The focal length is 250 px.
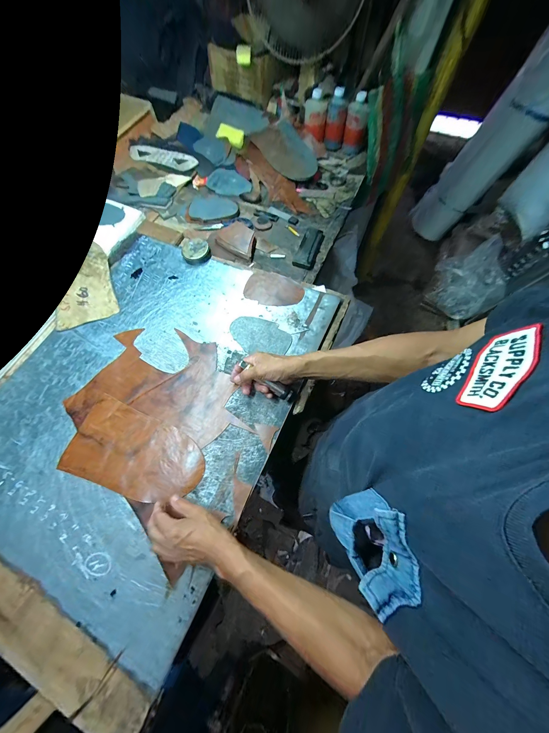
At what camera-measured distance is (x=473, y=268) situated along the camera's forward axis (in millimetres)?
1365

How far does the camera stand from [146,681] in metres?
0.368

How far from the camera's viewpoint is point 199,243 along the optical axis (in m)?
0.696

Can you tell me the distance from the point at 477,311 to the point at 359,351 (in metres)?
1.426

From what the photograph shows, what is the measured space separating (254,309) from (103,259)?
0.465 meters

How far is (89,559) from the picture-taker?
1.429ft

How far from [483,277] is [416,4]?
1.092 meters

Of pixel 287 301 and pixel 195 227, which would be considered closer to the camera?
pixel 287 301

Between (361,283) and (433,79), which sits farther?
(361,283)

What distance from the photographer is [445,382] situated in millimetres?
249

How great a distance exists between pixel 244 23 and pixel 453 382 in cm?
152.0

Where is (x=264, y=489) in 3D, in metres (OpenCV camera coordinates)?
(-0.049, 0.597, 1.221)

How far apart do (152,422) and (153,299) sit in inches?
12.94

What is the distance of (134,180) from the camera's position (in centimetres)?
87.5

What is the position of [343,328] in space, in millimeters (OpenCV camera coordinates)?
(459, -248, 1660)

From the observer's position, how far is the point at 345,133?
89.1 cm

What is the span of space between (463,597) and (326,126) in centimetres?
122.0

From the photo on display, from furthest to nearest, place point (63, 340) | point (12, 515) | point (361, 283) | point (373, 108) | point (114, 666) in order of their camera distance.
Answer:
point (361, 283) > point (373, 108) > point (63, 340) > point (12, 515) > point (114, 666)

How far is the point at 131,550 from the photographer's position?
0.439 metres

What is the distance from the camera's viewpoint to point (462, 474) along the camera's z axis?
7.27 inches

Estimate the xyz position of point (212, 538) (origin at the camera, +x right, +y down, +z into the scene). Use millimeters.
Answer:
(-92, 258, 377)

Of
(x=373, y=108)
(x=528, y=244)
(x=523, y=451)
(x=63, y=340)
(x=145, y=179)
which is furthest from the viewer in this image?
(x=528, y=244)

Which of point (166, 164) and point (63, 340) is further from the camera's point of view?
point (166, 164)
